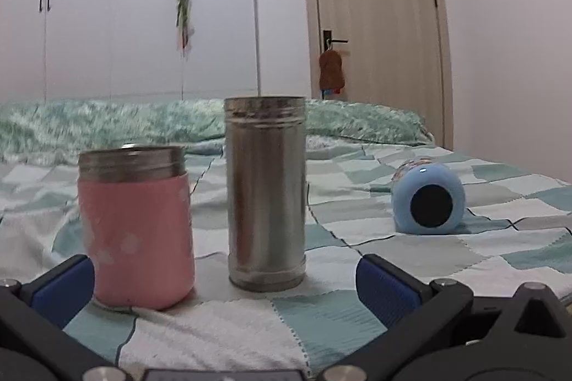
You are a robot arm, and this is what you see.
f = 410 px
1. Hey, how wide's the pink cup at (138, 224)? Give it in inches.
approximately 3.0 in
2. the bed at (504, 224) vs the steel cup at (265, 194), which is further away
the bed
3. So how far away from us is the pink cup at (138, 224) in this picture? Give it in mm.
approximately 259 mm
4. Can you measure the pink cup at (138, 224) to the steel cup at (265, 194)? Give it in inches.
approximately 3.7 in
